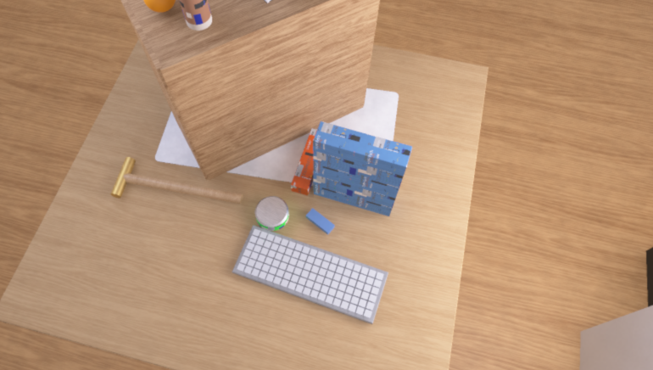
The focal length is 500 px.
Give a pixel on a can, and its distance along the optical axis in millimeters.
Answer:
(271, 213), 1261 millimeters

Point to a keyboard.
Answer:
[311, 273]

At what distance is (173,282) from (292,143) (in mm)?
478

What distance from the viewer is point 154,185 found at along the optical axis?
1.303m

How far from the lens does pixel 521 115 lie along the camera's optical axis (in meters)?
2.513

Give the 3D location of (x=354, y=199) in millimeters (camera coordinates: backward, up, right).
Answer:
(-1268, -35, 71)

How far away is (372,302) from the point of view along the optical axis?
119.0 cm

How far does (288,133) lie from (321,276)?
15.47 inches

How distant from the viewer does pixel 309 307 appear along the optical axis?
1.196 metres

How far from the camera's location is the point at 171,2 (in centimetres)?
95.3

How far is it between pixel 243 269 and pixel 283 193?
0.228 metres

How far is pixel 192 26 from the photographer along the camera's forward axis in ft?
3.129

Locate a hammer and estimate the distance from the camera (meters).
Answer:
(167, 185), 1.300 meters

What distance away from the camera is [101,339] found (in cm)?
115.4

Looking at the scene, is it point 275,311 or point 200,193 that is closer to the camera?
point 275,311

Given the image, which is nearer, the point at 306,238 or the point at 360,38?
the point at 360,38

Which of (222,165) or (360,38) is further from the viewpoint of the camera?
(222,165)

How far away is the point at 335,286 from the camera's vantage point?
1202 mm

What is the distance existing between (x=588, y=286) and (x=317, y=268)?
1477 millimetres

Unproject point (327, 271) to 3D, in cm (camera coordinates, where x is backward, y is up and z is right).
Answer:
(-121.8, -20.9, 0.3)

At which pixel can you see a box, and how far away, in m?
(358, 167), 1.117 m
